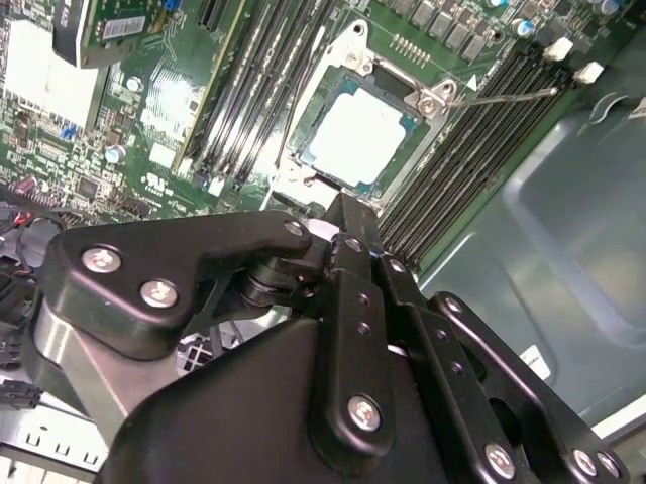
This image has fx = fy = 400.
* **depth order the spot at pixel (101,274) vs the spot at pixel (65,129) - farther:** spot at pixel (65,129)
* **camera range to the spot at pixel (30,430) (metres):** 0.257
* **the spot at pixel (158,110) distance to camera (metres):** 0.227
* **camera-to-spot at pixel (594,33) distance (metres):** 0.198
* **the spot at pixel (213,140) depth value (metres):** 0.230
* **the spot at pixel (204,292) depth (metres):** 0.096
